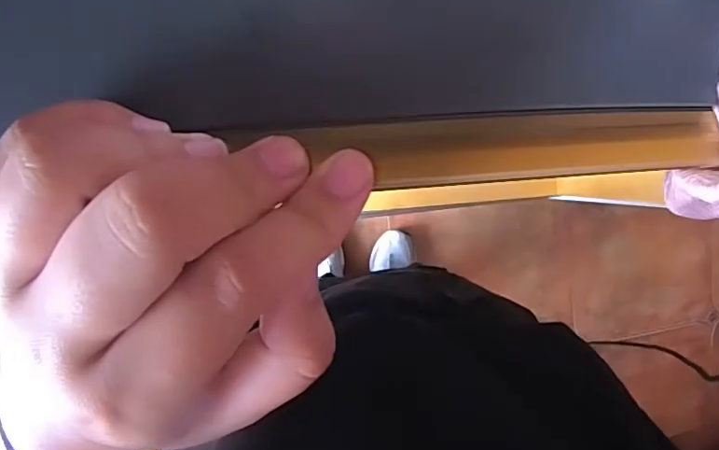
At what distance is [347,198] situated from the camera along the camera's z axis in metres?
0.143

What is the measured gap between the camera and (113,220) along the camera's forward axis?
0.328ft

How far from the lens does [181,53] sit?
0.148m

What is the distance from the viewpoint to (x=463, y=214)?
1.473 m

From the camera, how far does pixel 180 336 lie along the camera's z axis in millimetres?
118

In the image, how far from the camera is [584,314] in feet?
5.040
